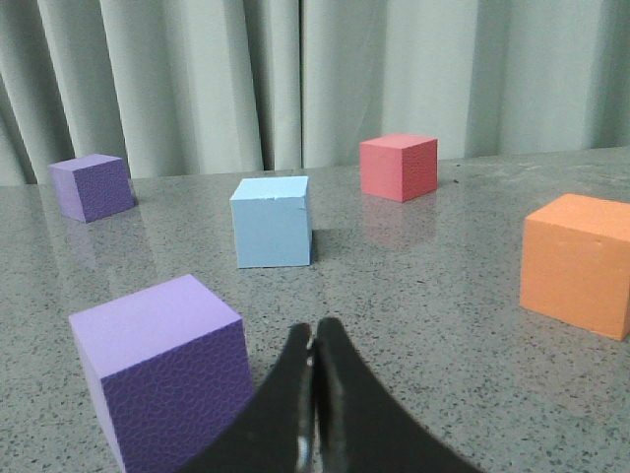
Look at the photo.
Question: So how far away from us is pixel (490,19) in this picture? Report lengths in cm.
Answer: The depth is 63.7 cm.

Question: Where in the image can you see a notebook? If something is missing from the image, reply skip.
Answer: skip

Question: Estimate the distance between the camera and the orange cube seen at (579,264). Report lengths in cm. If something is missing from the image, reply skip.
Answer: Close to 28.0 cm.

